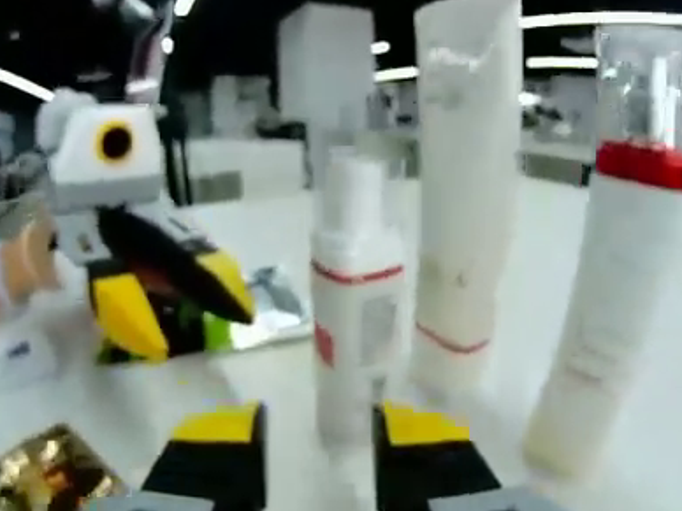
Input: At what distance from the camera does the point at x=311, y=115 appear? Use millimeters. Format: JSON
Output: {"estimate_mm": 4165}
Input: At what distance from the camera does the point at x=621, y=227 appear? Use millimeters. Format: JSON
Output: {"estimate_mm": 91}
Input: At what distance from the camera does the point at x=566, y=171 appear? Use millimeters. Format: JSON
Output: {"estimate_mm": 2229}
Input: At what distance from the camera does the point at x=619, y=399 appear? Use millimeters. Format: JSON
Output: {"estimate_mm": 99}
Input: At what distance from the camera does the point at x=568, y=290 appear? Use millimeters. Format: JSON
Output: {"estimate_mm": 286}
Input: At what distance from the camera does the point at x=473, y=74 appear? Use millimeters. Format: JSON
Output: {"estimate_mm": 130}
